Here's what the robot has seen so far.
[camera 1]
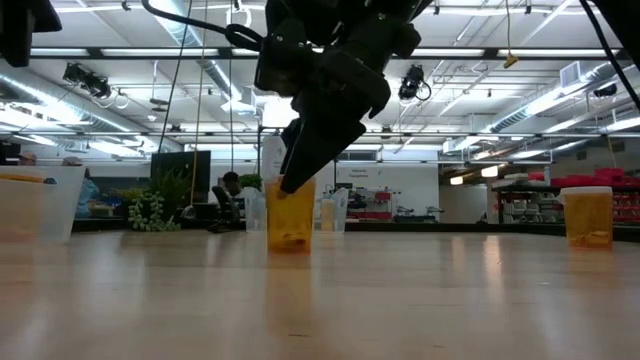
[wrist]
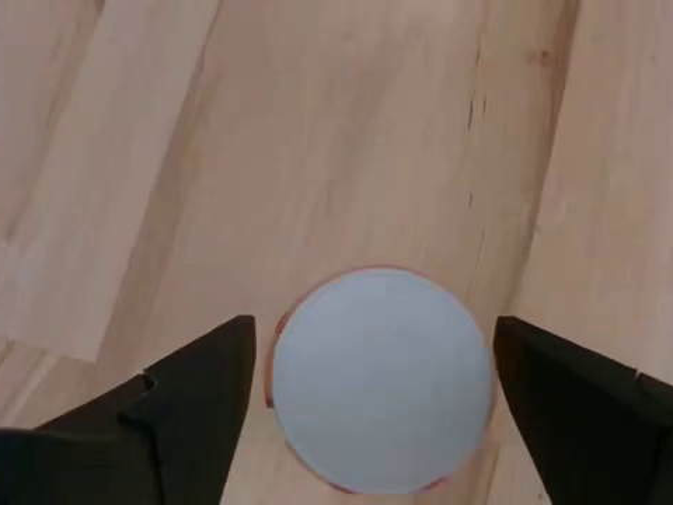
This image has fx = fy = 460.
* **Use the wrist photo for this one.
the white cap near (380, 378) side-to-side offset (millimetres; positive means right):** -2
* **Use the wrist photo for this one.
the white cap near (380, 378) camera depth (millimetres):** 91
